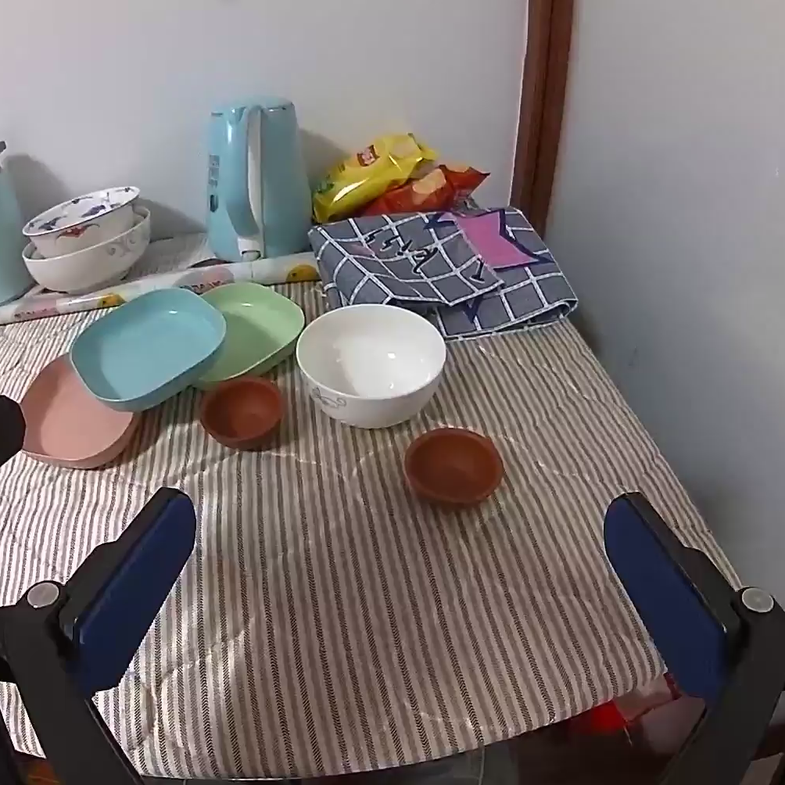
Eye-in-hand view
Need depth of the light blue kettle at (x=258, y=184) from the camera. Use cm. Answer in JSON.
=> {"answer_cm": 52.4}
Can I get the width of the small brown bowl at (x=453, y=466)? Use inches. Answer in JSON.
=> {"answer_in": 2.9}
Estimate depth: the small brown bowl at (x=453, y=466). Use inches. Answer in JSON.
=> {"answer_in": 14.3}
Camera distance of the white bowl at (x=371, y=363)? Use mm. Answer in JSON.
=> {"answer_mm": 433}
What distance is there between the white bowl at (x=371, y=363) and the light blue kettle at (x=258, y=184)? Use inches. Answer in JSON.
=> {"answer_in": 10.6}
